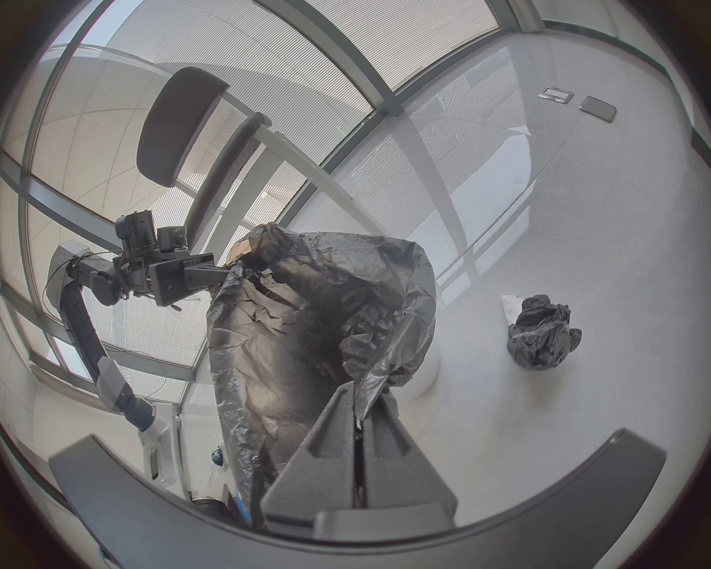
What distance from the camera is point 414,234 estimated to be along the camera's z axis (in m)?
0.53

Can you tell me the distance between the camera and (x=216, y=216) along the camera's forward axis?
1.039ft

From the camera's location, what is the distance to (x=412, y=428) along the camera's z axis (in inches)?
14.12

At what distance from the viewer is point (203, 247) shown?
0.35 meters

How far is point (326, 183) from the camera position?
37.2 cm

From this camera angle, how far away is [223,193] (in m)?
0.29

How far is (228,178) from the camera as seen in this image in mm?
273

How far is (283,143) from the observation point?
28.2cm
